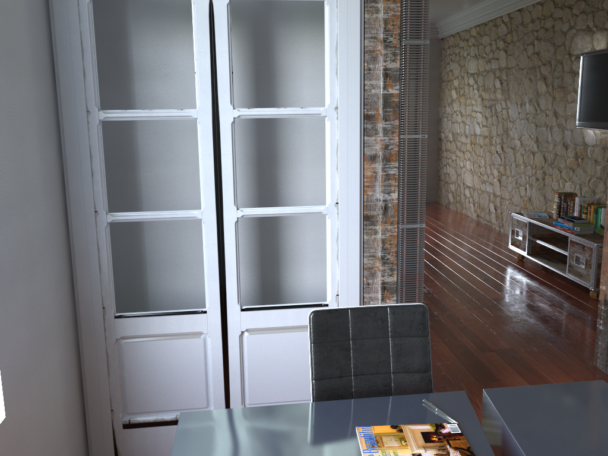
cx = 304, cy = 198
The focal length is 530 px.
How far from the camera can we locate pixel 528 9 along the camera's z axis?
6.15 meters

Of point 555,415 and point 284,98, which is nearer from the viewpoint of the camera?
point 555,415

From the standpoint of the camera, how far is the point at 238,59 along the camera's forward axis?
2.53m

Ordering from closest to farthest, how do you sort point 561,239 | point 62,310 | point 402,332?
1. point 402,332
2. point 62,310
3. point 561,239

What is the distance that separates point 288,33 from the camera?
2.54 meters

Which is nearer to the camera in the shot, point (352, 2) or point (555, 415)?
point (555, 415)

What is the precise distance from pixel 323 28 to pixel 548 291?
3379mm

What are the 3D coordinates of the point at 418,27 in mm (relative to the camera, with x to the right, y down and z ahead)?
(481, -722, 2211)

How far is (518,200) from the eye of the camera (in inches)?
257

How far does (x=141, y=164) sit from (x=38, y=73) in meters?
0.69

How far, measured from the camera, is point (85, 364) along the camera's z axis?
7.58ft

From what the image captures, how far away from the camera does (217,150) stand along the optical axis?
2237 millimetres

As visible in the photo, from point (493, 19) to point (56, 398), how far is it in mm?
6830

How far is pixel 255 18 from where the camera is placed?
98.8 inches

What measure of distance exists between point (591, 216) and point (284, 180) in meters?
3.38

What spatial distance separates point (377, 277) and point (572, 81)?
4.14 m

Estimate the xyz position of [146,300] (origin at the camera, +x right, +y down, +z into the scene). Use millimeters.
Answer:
(-800, 515, 2667)

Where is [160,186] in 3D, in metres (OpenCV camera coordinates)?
(-0.71, -0.06, 2.58)

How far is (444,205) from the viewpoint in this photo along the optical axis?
893 cm

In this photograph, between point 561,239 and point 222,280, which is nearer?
point 222,280

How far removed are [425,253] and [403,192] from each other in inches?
149

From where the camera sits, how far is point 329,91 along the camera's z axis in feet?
7.40

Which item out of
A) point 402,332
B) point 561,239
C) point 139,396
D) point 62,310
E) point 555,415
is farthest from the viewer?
point 561,239
